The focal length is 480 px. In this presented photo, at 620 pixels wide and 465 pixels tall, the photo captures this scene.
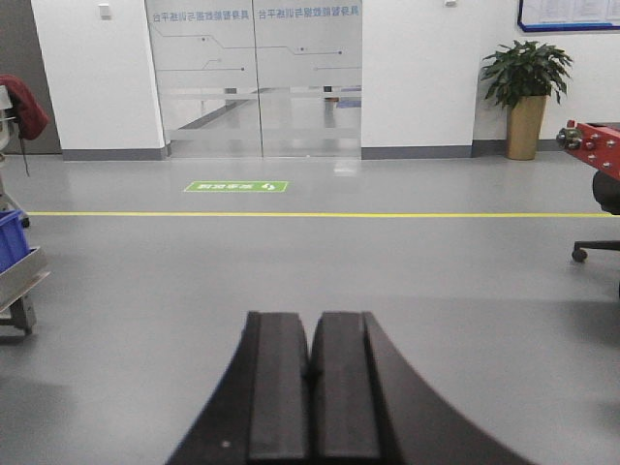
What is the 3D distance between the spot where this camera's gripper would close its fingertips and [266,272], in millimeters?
2099

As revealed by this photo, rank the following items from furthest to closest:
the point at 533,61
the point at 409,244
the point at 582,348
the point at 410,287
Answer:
1. the point at 533,61
2. the point at 409,244
3. the point at 410,287
4. the point at 582,348

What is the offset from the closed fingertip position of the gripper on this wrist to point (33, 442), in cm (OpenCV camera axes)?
(-75.8, 59.0, 119.6)

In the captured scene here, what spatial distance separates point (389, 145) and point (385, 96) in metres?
0.426

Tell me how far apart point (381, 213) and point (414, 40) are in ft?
5.954

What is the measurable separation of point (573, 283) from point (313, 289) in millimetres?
1084

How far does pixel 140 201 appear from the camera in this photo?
329.4 cm

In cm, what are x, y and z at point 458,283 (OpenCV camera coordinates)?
(63.7, 28.6, 204.9)

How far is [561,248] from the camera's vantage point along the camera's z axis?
2.328 meters

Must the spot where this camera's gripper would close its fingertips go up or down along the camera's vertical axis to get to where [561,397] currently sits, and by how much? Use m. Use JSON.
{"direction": "down", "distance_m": 0.496}

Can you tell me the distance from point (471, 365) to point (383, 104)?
2.932m

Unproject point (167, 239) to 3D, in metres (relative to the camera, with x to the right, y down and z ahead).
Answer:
(-0.779, 0.126, 2.613)

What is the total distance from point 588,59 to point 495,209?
2075mm

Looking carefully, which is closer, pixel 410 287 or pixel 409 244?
pixel 410 287

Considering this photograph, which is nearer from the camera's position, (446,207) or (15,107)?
(15,107)

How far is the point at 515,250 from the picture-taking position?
7.636ft

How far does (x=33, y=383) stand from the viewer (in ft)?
5.072

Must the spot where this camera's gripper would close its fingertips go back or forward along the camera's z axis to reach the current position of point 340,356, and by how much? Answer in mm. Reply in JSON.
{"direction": "back", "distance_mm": 25}

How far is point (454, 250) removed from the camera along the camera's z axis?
7.726 feet

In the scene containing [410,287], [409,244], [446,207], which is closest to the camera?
[410,287]

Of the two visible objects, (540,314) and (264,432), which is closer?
(264,432)

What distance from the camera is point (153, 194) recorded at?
11.239 feet

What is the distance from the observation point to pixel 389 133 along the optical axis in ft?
13.642

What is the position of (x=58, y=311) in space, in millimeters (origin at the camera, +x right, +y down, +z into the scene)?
(-1020, 386, 1955)

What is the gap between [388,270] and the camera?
2.177m

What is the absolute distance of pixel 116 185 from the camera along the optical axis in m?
3.685

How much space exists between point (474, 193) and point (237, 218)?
155.4 cm
